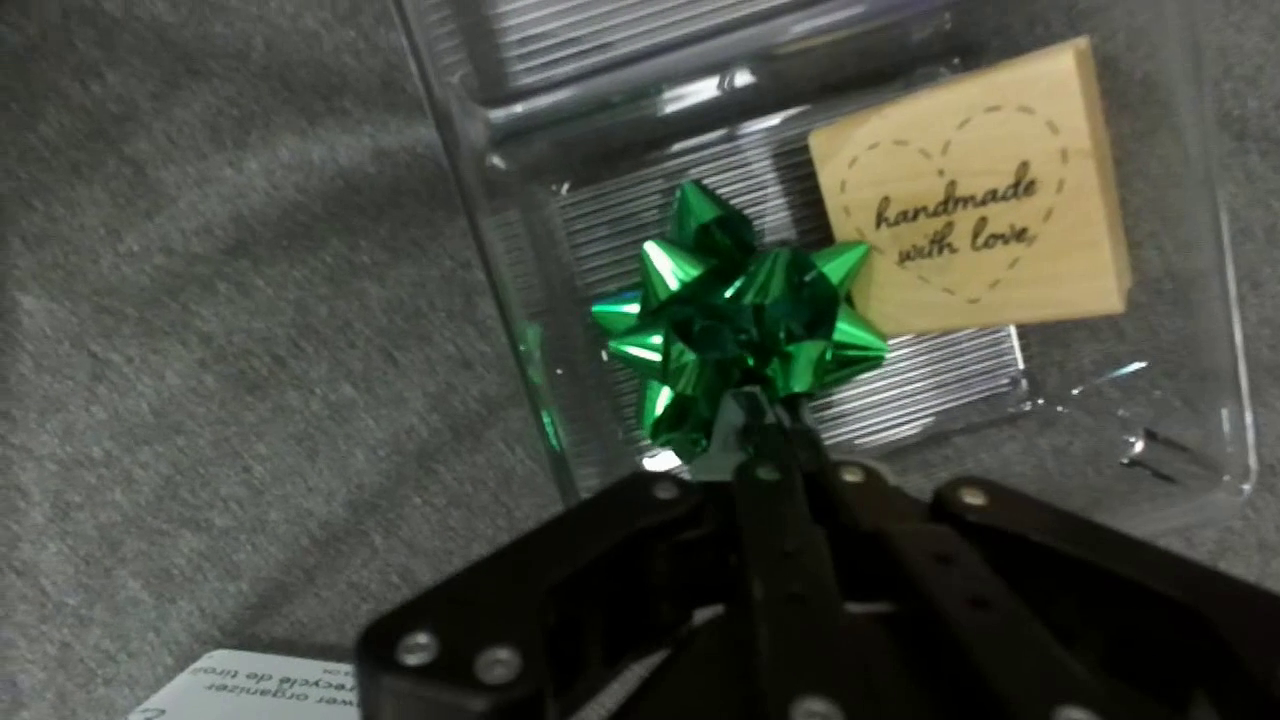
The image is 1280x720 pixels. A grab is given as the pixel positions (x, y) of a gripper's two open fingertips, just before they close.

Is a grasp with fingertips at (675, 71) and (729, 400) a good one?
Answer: No

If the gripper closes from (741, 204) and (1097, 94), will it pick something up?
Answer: Yes

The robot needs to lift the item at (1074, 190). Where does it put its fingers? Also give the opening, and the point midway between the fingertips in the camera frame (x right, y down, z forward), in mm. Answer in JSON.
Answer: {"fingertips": [[933, 26], [965, 366]], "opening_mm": 77, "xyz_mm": [70, -36, 166]}

